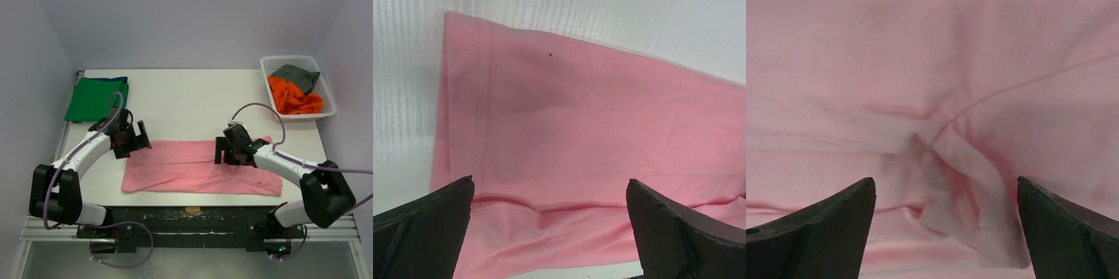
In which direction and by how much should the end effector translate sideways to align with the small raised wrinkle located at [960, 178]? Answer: 0.4 inches to the right.
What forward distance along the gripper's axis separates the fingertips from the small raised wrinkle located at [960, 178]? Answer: Approx. 0.6 inches.
